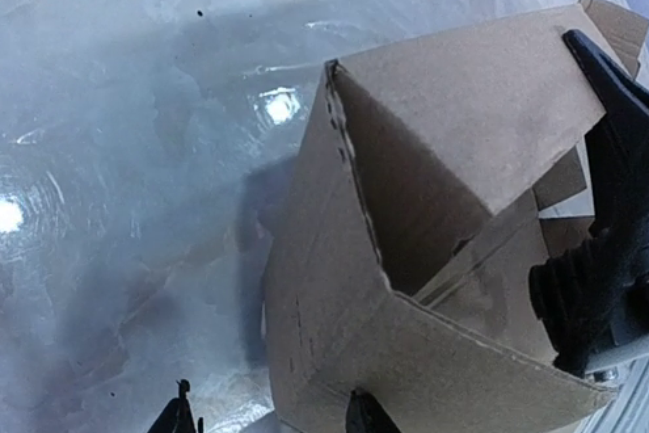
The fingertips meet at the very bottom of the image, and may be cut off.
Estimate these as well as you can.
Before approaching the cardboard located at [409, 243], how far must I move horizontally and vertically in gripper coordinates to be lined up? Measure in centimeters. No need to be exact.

right: 3 cm; up: 3 cm

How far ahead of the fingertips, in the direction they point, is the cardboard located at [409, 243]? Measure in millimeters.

19 mm

